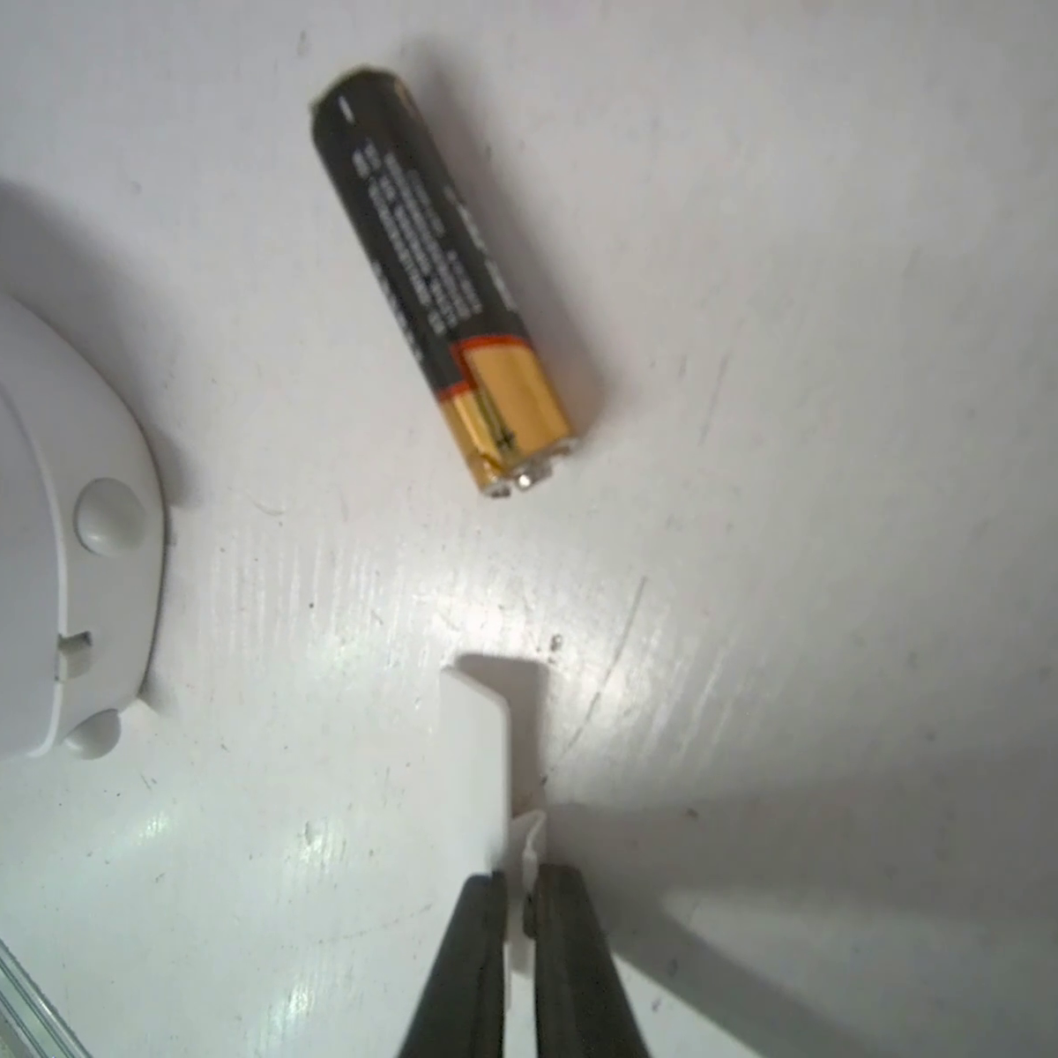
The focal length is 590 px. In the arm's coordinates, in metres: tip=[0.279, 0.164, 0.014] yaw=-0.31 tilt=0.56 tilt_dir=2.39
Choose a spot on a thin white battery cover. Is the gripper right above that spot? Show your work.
Thin white battery cover: pixel (496, 733)
Going straight down, the gripper lands at: (490, 881)
Gap right in the picture ≈ 0.001 m
Gap up in the picture ≈ 0.024 m
Picture right, in the arm's axes = (cos(yaw), sin(yaw)) = (cos(-0.31), sin(-0.31)) = (0.952, -0.305)
Picture up, in the arm's axes = (-sin(yaw), cos(yaw)) = (0.305, 0.952)
Move = gap right * picture right + gap up * picture up = 0.001 * (0.952, -0.305) + 0.024 * (0.305, 0.952) = (0.008, 0.023) m
New position = tip + move = (0.279, 0.164) + (0.008, 0.023) = (0.287, 0.187) m
Length of the move = sqrt(0.008^2 + 0.023^2) = 0.024 m
Lined up (within 0.02 m)? 0.024 >= 0.02, so no
